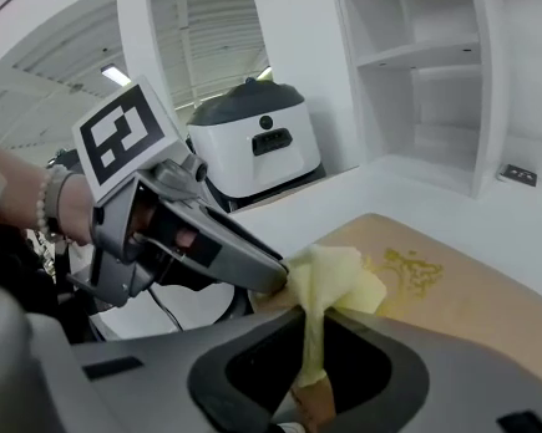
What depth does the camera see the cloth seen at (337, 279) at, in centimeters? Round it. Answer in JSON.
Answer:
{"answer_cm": 10}
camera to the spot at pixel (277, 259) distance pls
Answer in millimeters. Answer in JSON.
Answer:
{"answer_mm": 166}
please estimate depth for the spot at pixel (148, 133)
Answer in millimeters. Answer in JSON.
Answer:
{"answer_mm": 101}
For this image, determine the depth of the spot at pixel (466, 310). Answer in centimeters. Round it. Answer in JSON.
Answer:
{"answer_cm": 7}
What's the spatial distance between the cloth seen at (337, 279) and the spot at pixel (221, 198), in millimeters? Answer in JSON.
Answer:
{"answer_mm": 767}
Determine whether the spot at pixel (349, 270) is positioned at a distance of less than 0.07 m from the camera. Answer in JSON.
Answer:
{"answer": false}
